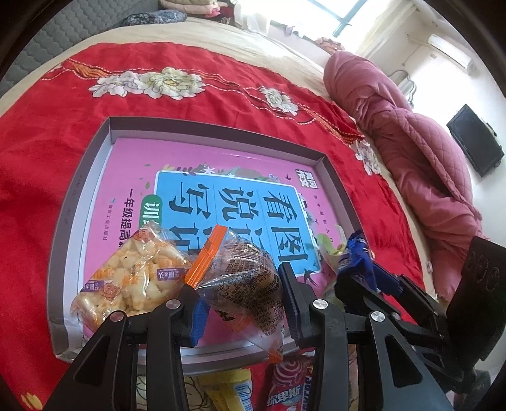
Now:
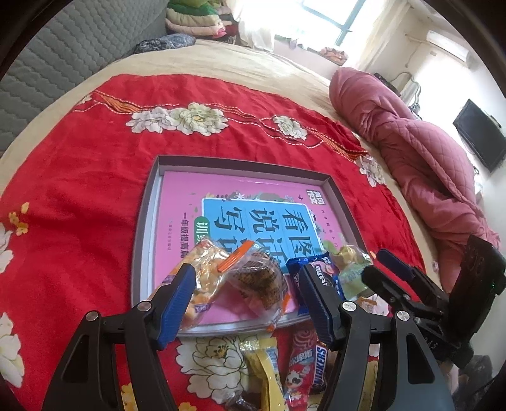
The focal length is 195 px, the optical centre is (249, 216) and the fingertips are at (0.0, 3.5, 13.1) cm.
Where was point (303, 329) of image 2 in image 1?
[288, 360]
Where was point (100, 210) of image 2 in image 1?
[32, 185]
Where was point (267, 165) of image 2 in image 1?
[247, 133]
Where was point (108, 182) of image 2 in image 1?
[52, 151]
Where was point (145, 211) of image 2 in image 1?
[79, 186]
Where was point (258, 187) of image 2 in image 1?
[235, 160]
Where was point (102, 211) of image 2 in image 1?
[33, 186]
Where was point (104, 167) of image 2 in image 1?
[53, 135]
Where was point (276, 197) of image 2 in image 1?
[257, 174]
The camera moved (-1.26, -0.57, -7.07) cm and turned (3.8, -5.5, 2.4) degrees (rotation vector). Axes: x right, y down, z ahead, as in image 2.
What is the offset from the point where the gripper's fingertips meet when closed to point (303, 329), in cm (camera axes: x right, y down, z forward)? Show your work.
Same point in image 1: (288, 360)
Lens distortion: too large to triangulate
Estimated depth ≈ 18.0 cm
Right of the camera ≈ 5.9 cm
Down from the camera ≈ 12.3 cm
From the fingertips = (right, down, depth) - fingertips = (5.9, 12.3, 18.0) - (0.0, 3.5, 13.1) = (5.9, 8.8, 4.9) cm
Between the fingers? no
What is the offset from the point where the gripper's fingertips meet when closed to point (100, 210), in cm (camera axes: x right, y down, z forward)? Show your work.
Same point in image 1: (32, 185)
Lens distortion: too large to triangulate
Estimated depth ≈ 18.4 cm
Right of the camera ≈ -17.8 cm
Down from the camera ≈ -0.8 cm
From the fingertips = (right, down, depth) - fingertips = (-17.8, -0.8, 18.4) - (0.0, 3.5, 13.1) = (-17.8, -4.3, 5.3) cm
Between the fingers? no
